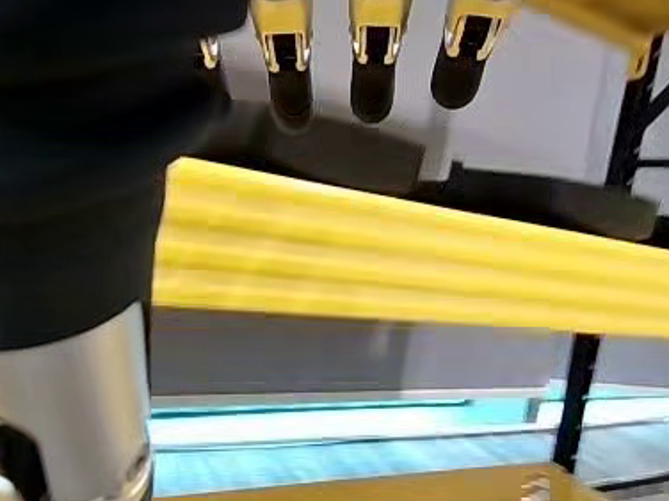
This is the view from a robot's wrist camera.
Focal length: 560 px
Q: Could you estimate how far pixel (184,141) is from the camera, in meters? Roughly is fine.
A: Roughly 0.06 m.
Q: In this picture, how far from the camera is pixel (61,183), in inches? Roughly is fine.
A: Roughly 2 in.
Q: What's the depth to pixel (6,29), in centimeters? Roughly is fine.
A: Roughly 5 cm.
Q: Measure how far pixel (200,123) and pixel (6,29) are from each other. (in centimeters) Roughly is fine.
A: Roughly 2 cm.
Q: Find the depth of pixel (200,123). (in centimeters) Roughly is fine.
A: Roughly 6 cm.
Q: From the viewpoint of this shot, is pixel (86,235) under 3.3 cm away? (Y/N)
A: N.
